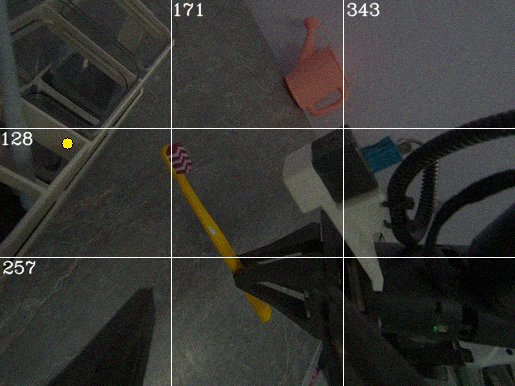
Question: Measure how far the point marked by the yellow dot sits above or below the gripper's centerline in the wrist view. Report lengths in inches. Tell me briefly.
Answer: Estimate: 1.3 in up.

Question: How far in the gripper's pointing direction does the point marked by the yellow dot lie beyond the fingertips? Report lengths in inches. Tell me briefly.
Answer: Roughly 2.8 in ahead of the tips.

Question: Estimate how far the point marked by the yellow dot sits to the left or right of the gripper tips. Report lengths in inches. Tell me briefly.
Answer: Probably 3.8 in left.

